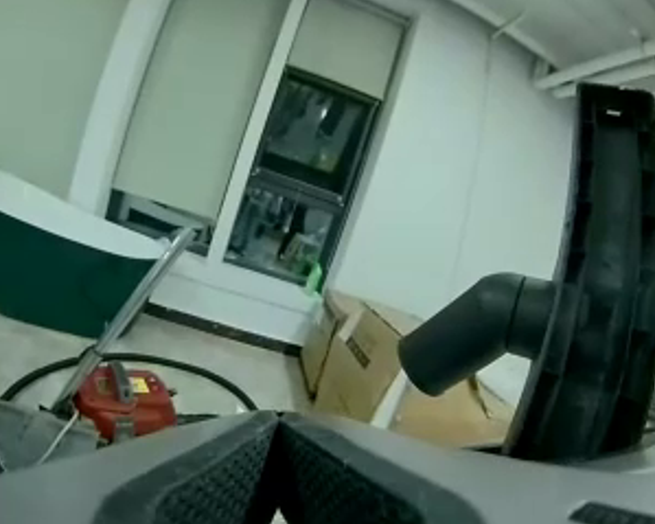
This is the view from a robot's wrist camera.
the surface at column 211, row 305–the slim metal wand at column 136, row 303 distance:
1.4 metres
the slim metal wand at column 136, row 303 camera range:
0.6 metres
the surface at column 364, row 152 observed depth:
2.3 metres
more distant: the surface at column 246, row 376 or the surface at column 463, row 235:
The surface at column 463, row 235
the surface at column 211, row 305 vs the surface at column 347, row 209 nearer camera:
The surface at column 211, row 305
